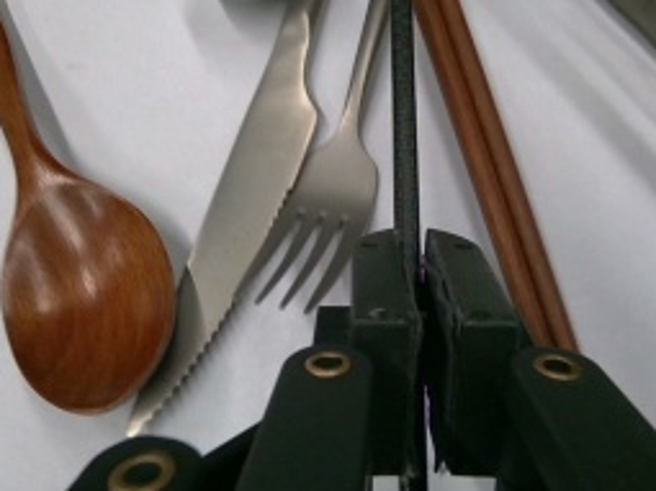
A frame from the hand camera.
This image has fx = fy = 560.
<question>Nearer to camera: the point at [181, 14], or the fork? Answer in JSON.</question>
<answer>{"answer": "fork"}</answer>
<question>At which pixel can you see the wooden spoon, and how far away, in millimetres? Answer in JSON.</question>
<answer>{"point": [73, 268], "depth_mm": 136}</answer>
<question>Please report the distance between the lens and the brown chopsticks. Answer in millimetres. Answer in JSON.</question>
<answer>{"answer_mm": 152}</answer>
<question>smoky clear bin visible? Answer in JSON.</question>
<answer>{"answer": false}</answer>
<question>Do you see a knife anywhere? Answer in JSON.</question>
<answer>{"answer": true}</answer>
